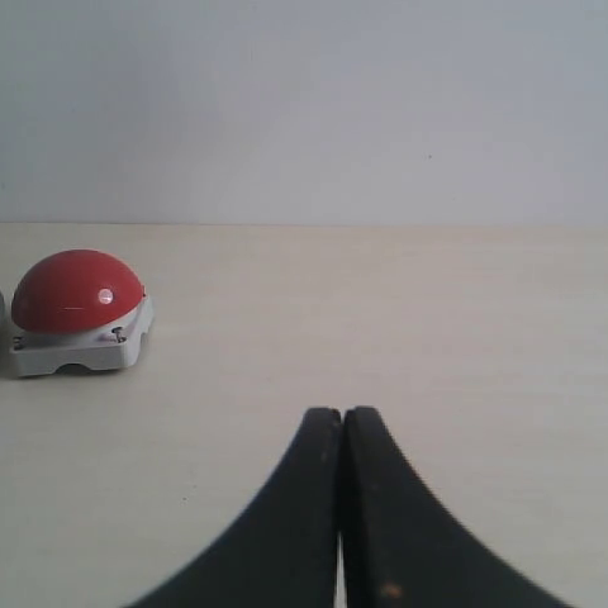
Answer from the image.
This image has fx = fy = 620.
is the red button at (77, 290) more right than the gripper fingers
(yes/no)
No.

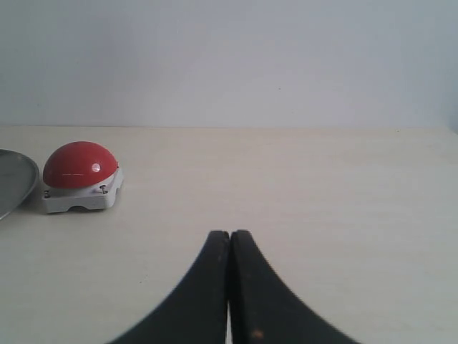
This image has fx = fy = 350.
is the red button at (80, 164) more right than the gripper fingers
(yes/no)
No.

